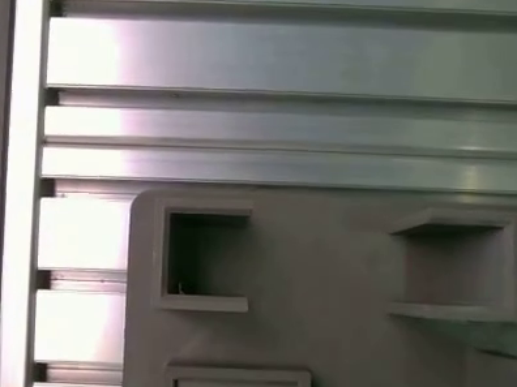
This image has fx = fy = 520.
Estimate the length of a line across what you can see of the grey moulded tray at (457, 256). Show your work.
True size ~ 3.9 cm
Opposite edges: (454, 320), (458, 209)
Size in pixels = sqrt((458 - 454)**2 + (320 - 209)**2) = 111 px
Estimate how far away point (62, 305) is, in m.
0.224
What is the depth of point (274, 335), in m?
0.215
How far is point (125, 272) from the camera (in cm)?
22.5
